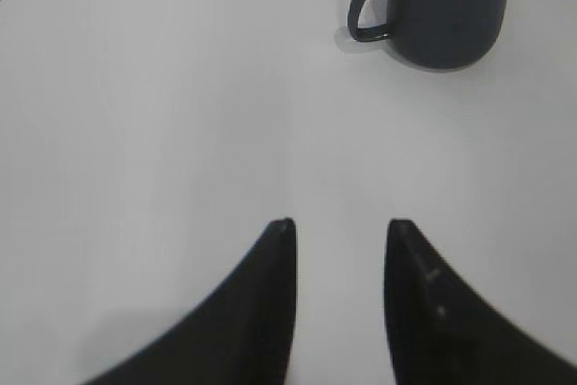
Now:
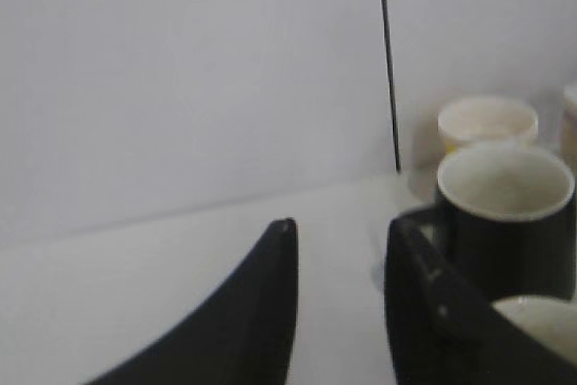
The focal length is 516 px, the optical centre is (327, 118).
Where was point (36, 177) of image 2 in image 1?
out of view
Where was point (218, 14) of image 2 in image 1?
out of view
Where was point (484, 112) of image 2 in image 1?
out of view
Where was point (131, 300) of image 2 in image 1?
out of view
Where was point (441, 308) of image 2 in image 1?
on the gripper
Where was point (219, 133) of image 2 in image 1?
out of view
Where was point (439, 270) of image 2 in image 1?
on the gripper
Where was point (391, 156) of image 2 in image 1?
out of view
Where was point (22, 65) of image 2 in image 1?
out of view
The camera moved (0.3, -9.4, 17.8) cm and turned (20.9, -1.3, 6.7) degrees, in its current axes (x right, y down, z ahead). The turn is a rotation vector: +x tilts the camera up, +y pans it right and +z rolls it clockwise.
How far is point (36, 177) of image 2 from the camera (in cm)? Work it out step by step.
Match in image 1: out of view, so can't triangulate
Estimated depth ≈ 44.5 cm
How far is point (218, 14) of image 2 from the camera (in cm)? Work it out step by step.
Match in image 1: out of view, so can't triangulate
Estimated depth ≈ 40.7 cm
